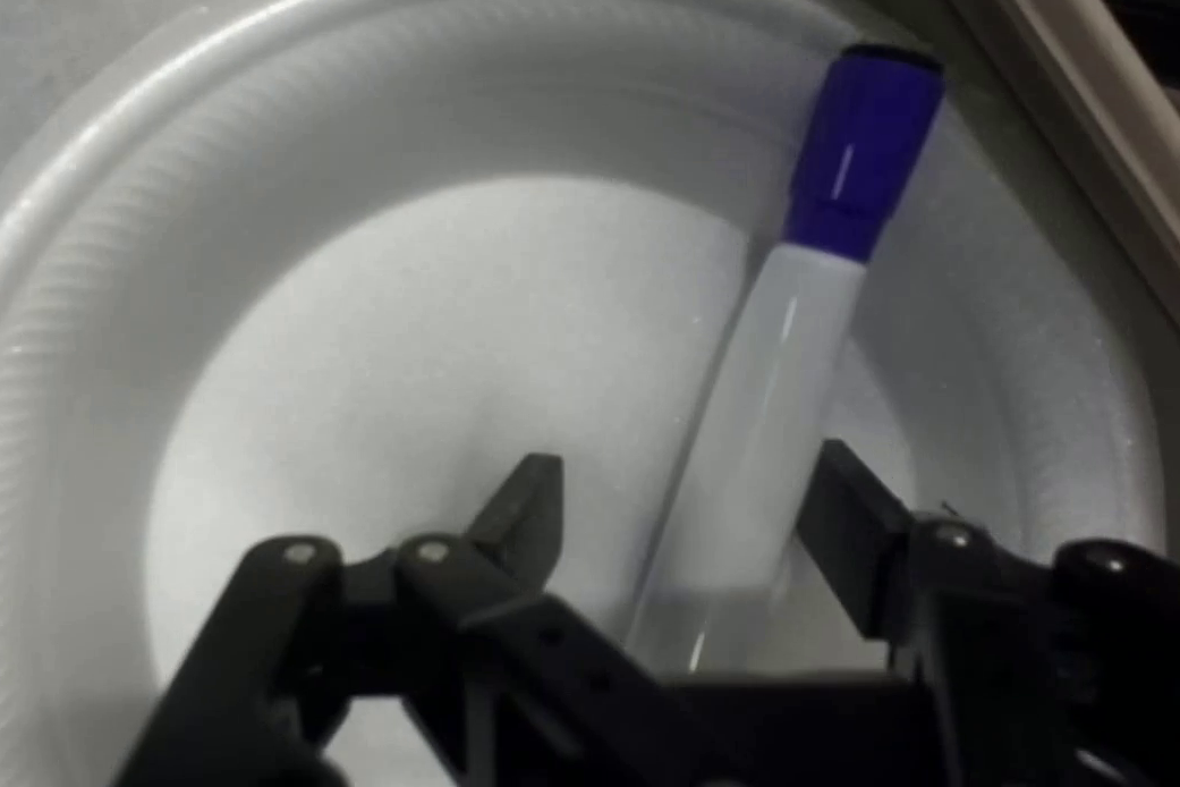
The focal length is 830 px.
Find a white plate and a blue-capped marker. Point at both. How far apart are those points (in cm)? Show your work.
White plate: pixel (362, 261), depth ≈ 15.5 cm
Blue-capped marker: pixel (705, 595), depth ≈ 15.4 cm
Offset in the image plane ≈ 8.9 cm
Depth offset = 15.5 - 15.4 = 0.1 cm
Straight-line distance = √(offset in the image plane² + depth offset²) = √(8.9² + 0.1²) = 8.9 cm
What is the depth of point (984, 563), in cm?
12.2
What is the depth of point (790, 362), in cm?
15.1
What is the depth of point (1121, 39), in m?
0.118
